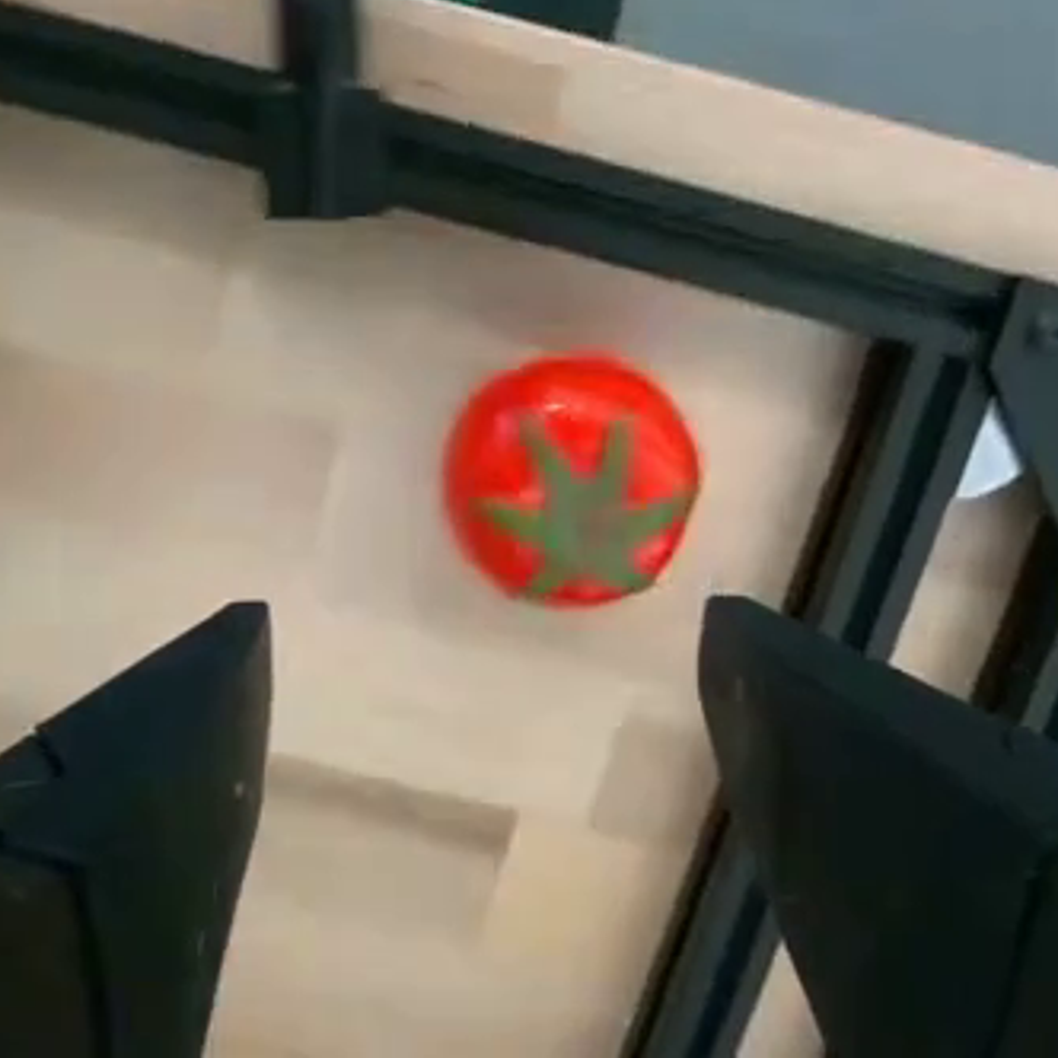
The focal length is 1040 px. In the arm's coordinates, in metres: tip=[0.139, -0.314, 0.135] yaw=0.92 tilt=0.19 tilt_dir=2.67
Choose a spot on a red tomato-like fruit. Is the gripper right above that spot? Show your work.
Red tomato-like fruit: at (568, 447)
Where the gripper would land: (480, 486)
Offset right in the picture ≈ 0.018 m
Offset up in the picture ≈ 0.008 m
Picture right, in the arm's axes = (cos(yaw), sin(yaw)) = (cos(0.92), sin(0.92)) = (0.606, 0.796)
Picture up, in the arm's axes = (-sin(yaw), cos(yaw)) = (-0.796, 0.606)
Move = offset right × picture right + offset up × picture up = 0.018 × (0.606, 0.796) + 0.008 × (-0.796, 0.606) = (0.005, 0.019) m
Goal = tip + move = (0.139, -0.314) + (0.005, 0.019) = (0.144, -0.295) m
Length of the move = √(0.005² + 0.019²) = 0.01965 m
Lined up (within 0.02 m)? 0.01965 < 0.02, so yes
